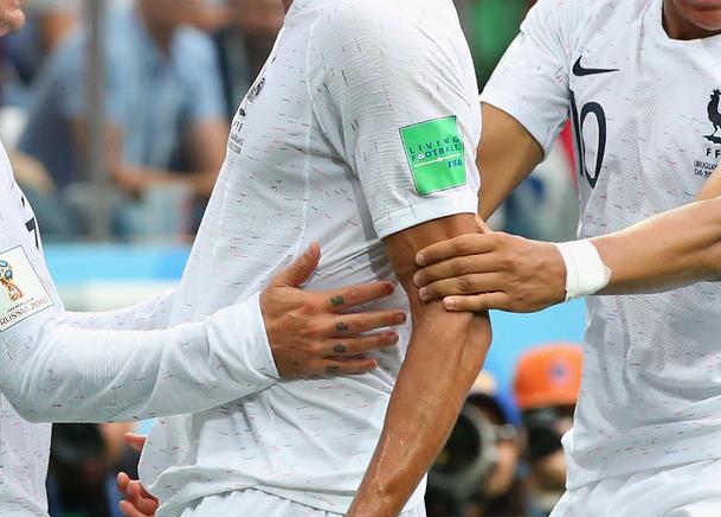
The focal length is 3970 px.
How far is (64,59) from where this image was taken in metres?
14.9

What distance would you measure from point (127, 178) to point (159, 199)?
0.14 metres

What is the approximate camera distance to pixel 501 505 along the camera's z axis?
11982mm

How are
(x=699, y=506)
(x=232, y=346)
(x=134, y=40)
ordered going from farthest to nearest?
(x=134, y=40), (x=699, y=506), (x=232, y=346)

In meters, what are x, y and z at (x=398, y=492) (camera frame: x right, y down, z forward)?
(0.06, 0.37, 6.33)

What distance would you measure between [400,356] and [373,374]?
10 centimetres

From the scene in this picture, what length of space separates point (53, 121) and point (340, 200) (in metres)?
8.22

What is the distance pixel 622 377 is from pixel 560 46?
0.83 meters

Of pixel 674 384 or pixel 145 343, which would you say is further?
pixel 674 384

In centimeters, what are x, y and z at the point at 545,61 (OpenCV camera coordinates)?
(40, -43, 858)

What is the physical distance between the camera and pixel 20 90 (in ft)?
48.2

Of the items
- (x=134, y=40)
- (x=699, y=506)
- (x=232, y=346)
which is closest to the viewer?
(x=232, y=346)

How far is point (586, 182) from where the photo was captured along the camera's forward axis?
8408mm

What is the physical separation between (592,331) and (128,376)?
1.98 meters

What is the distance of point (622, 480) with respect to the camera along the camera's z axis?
8.20 meters

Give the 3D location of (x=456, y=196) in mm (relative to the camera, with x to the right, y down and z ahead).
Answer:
(157, -102, 6489)

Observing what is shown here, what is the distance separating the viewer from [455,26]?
669cm

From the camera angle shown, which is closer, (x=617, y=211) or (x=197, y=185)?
(x=617, y=211)

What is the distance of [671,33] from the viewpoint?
8.26 metres

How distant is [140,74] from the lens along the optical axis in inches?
586

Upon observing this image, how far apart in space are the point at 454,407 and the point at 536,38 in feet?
7.75

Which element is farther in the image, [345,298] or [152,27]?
[152,27]

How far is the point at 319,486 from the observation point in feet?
21.5
